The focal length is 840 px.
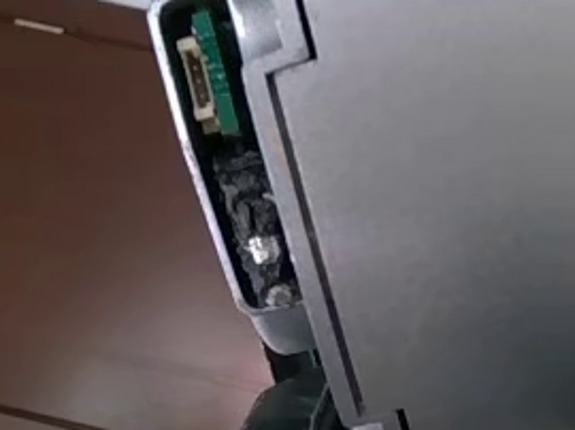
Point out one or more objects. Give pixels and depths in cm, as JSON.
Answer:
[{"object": "casing", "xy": [448, 116], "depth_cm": 7.2}, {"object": "small green connector", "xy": [203, 60], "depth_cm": 9.4}]

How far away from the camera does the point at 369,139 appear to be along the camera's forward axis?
0.235ft

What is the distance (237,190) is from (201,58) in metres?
0.015

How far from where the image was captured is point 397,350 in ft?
0.248

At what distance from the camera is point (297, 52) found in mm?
72

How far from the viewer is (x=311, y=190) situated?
0.072 metres

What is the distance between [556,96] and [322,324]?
0.028m

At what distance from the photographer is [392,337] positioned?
75 mm

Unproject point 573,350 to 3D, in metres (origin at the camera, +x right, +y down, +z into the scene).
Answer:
(0.027, 0.013, 0.077)

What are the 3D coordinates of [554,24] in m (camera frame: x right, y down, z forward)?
(0.023, -0.016, 0.071)

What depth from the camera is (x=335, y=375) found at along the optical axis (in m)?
0.075

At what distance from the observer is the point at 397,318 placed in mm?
75

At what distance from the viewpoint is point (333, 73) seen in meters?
0.071

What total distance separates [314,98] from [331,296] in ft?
0.056
